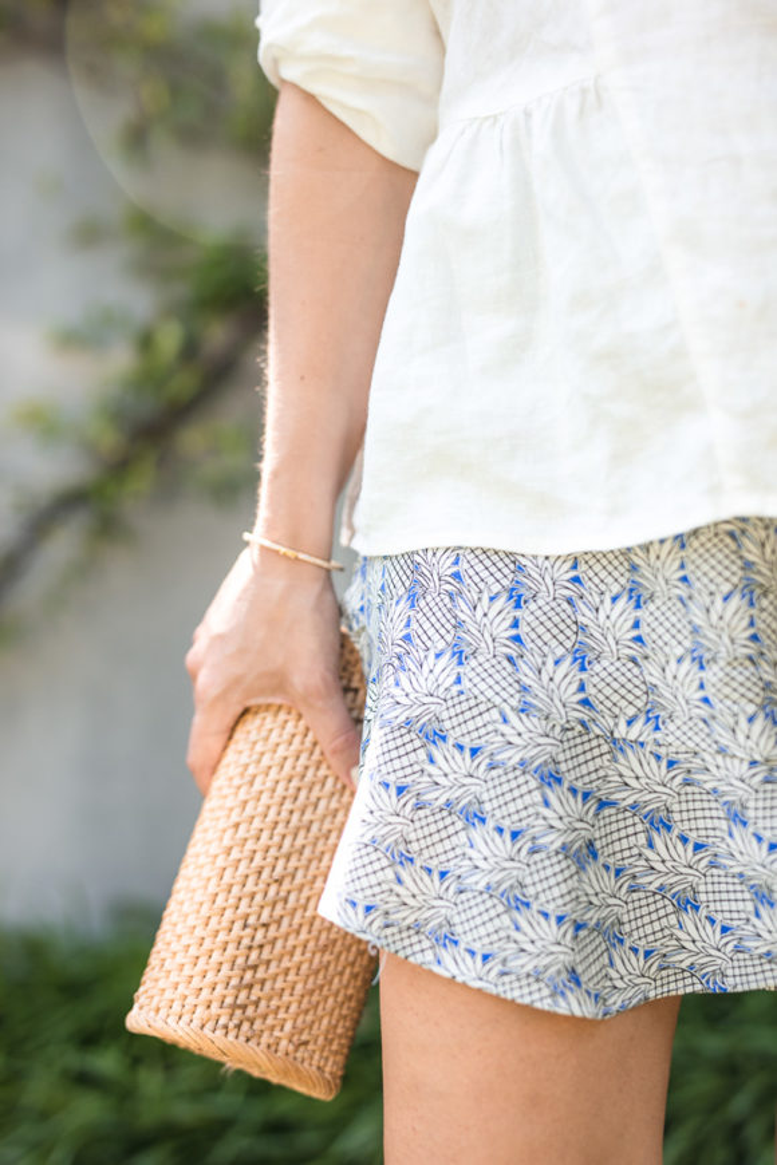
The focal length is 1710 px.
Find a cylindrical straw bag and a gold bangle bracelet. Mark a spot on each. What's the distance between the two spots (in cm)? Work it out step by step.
Cylindrical straw bag: at (261, 912), depth ≈ 98.8 cm
Gold bangle bracelet: at (292, 553), depth ≈ 99.6 cm
Gap across the image ≈ 20.8 cm
Depth gap = 99.6 - 98.8 = 0.8 cm
Straight-line distance = √(gap across the image² + depth gap²) = √(20.8² + 0.8²) = 20.8 cm
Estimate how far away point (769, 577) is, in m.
0.84
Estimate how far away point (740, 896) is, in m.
0.85
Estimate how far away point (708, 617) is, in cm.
83.9
